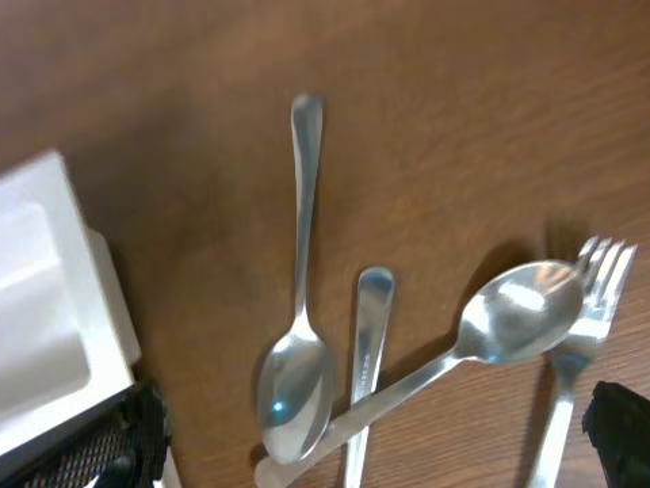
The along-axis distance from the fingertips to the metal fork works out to 0.12 metres.
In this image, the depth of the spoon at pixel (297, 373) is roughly 0.23 metres.
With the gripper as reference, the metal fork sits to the right.
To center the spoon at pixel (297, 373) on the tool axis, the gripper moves 0.04 metres left and 0.09 metres down.
